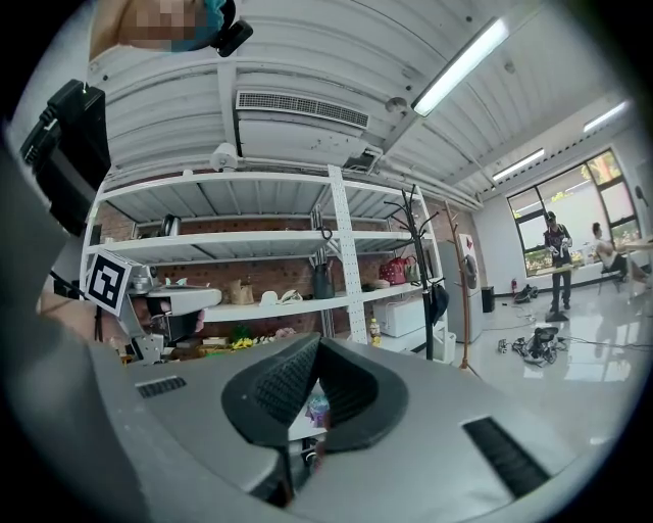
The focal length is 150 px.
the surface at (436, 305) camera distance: 860 mm
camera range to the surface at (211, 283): 1225 mm
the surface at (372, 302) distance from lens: 1720 mm
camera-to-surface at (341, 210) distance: 1015 mm
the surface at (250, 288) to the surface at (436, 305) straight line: 1268 mm
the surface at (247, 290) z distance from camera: 995 mm
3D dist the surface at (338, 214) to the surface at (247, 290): 813 mm
